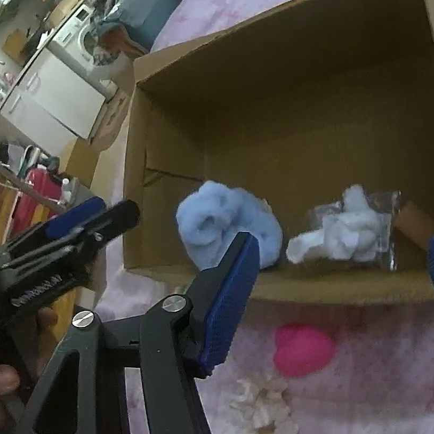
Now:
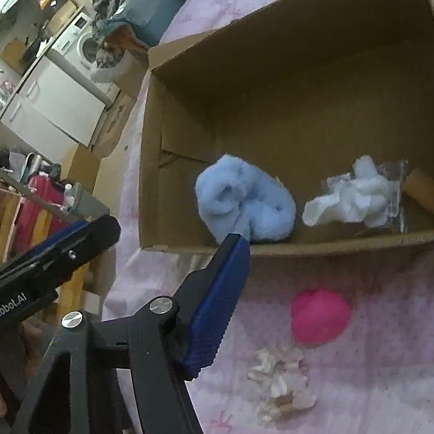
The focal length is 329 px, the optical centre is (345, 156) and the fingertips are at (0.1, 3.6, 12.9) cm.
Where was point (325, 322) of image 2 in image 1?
[308, 357]
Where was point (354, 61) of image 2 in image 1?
[349, 77]
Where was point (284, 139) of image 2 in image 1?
[273, 159]
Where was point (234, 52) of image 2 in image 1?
[229, 59]
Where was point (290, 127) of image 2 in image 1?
[280, 146]
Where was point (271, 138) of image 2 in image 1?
[260, 157]
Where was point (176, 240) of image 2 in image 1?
[160, 265]
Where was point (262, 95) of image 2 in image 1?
[252, 109]
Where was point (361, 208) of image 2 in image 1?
[348, 246]
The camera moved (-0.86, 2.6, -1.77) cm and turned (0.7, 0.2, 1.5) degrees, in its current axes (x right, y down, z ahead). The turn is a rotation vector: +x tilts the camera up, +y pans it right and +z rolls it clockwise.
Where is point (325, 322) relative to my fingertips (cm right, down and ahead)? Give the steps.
In image 1: (308, 357)
Lens distortion: too large to triangulate
Depth by eye ≈ 21.0 cm
Right of the camera ≈ -1.4 cm
Down from the camera ≈ 11.7 cm
Offset = (right, down, depth) − fingertips = (-1.4, 11.7, 21.0) − (0.1, 3.6, 12.9) = (-1.5, 8.1, 8.1) cm
Would the fingertips close on that exact spot? no
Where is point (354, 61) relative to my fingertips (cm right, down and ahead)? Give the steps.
In image 1: (349, 77)
Lens distortion: too large to triangulate
Depth by eye ≈ 31.3 cm
Right of the camera ≈ 0.8 cm
Down from the camera ≈ -9.3 cm
Offset = (right, down, depth) − fingertips = (0.8, -9.3, 31.3) − (0.1, 3.6, 12.9) = (0.7, -12.9, 18.4) cm
Would the fingertips close on that exact spot? no
